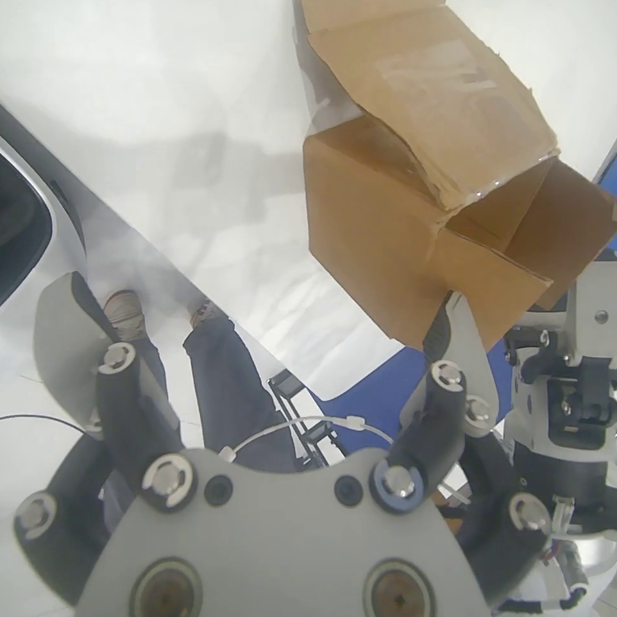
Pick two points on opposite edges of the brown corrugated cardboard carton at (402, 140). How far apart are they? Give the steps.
Actual size ≈ 13.4 cm
Opposite edges: (302, 7), (528, 307)
Size in pixels = √((528 - 302)² + (307 - 7)²) = 376 px
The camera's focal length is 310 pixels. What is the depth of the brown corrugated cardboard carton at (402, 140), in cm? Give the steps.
Depth = focal length · actual size / size in pixels = 310 · 13.4 / 376 = 11.0 cm
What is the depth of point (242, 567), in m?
0.048
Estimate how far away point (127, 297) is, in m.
0.895
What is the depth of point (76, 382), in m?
0.081
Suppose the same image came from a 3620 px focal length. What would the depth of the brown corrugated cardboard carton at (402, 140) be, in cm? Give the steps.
Depth = focal length · actual size / size in pixels = 3620 · 13.4 / 376 = 129.0 cm
